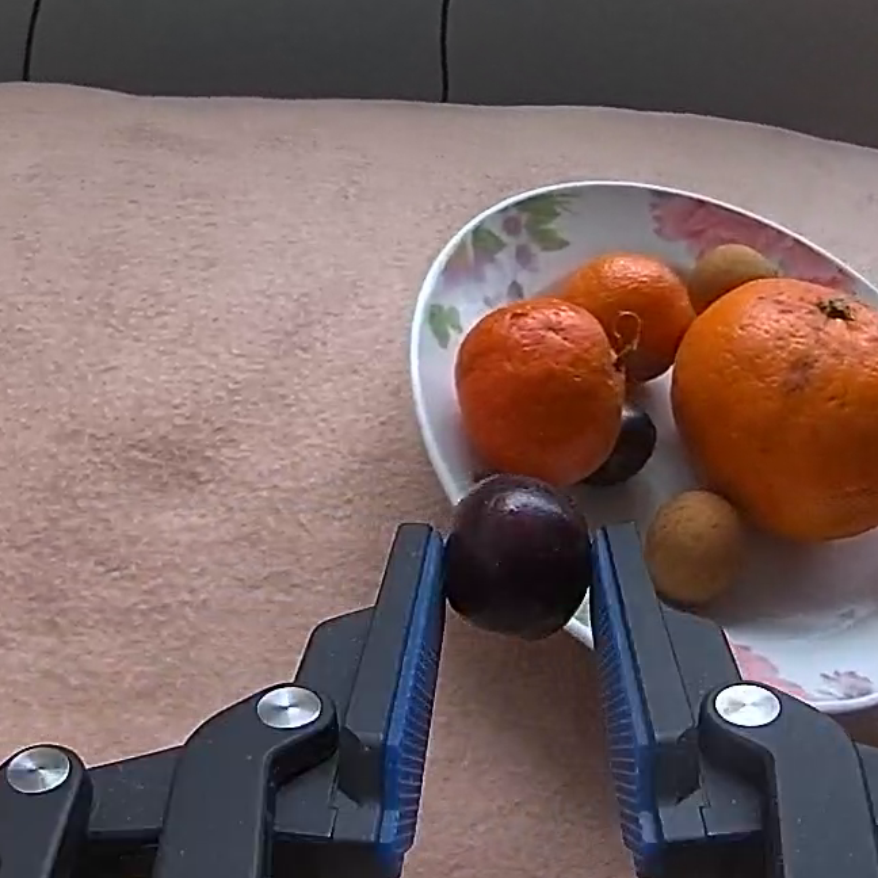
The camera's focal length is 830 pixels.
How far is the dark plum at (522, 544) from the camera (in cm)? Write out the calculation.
Real size ~ 2.3 cm
Edges: (504, 634), (536, 482)
Size in pixels = sqrt((536 - 504)**2 + (634 - 482)**2) = 155 px
Distance from the camera = focal length * real size / size in pixels = 830 * 2.3 / 155 = 12.3 cm
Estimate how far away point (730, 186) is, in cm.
36.2
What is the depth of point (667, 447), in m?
0.227
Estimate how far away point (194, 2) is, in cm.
39.5
